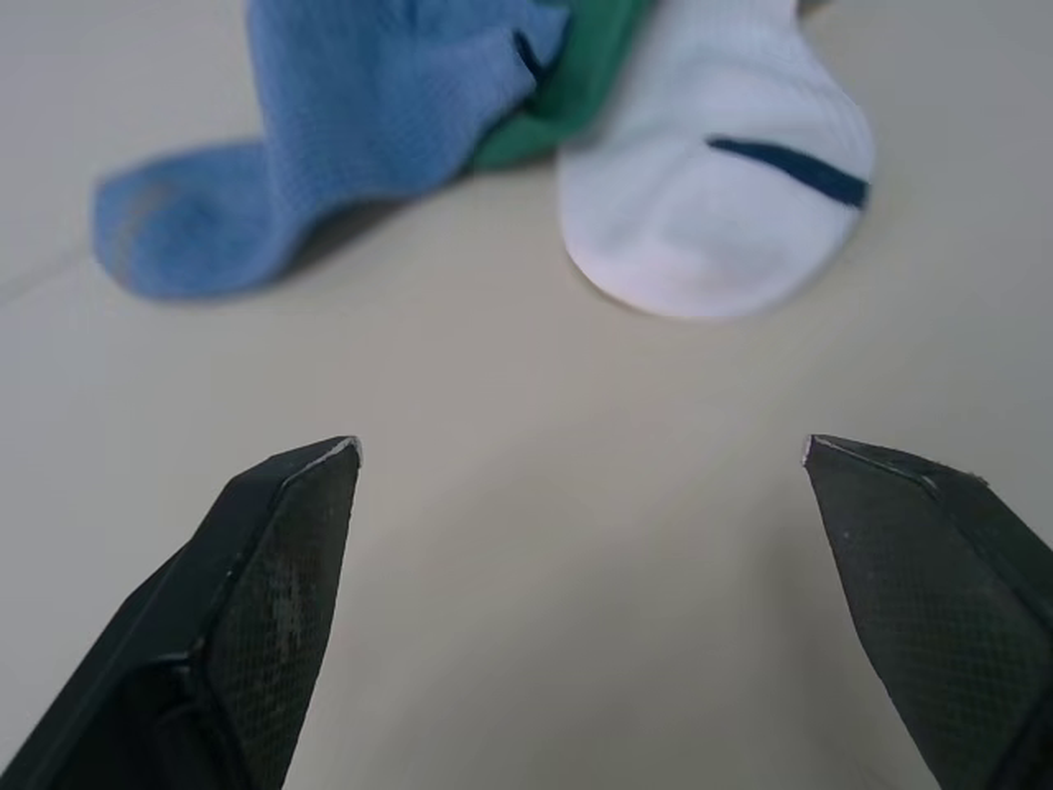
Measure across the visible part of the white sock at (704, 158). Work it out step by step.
Actual span ≈ 8.4 cm
Opposite edges: (560, 158), (872, 158)
Apparent span = 872 - 560 = 312 px
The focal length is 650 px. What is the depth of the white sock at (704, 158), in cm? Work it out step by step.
Distance from the camera = focal length · actual span / apparent span = 650 · 8.4 / 312 = 17.5 cm
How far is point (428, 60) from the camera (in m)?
0.211
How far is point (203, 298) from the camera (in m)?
0.208
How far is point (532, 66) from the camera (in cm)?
19.8
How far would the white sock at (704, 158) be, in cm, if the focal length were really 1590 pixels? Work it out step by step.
Distance from the camera = focal length · actual span / apparent span = 1590 · 8.4 / 312 = 42.8 cm
